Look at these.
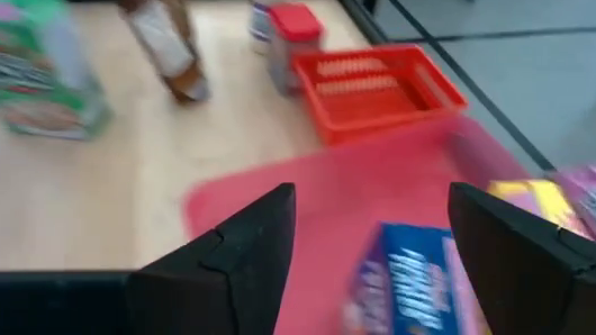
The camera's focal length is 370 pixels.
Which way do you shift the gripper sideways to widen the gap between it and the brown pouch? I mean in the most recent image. Right.
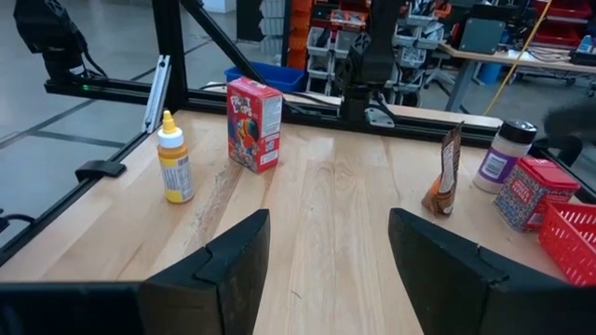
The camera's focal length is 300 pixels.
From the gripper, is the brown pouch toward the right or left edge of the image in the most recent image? Right.
